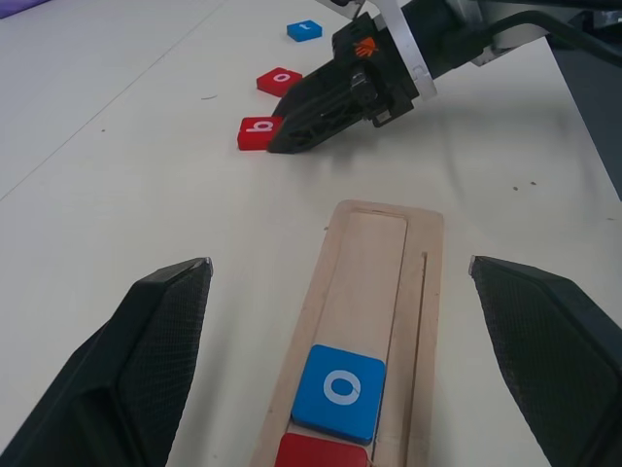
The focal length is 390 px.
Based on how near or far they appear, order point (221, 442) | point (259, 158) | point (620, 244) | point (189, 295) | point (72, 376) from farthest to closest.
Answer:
point (259, 158)
point (620, 244)
point (221, 442)
point (189, 295)
point (72, 376)

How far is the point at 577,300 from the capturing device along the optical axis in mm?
70

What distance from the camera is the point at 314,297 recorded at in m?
0.180

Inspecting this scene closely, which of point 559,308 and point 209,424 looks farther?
point 209,424

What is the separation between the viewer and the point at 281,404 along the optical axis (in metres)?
0.146

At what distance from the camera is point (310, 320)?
0.561 feet

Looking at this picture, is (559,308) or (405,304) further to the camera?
(405,304)

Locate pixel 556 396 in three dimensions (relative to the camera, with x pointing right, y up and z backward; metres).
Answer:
(0.045, -0.030, -0.069)

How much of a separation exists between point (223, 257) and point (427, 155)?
0.499 ft

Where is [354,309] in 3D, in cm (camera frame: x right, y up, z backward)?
(1.9, -3.4, -17.3)

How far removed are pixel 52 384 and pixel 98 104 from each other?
13.88 inches

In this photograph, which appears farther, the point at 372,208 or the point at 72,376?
the point at 372,208

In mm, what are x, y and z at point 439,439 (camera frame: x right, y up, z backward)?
(47, -76, -140)

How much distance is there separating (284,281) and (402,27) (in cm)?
14.9

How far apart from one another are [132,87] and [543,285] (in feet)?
1.289

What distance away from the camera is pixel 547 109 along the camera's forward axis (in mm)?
298

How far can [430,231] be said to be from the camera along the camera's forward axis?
0.206 meters

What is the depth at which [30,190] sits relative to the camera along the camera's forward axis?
260 mm

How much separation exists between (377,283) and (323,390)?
0.061 metres

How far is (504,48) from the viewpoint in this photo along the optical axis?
21.5cm

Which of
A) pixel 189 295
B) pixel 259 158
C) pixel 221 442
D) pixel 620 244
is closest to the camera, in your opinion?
pixel 189 295

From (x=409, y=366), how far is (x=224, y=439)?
0.253ft

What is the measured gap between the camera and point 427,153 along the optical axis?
0.853ft
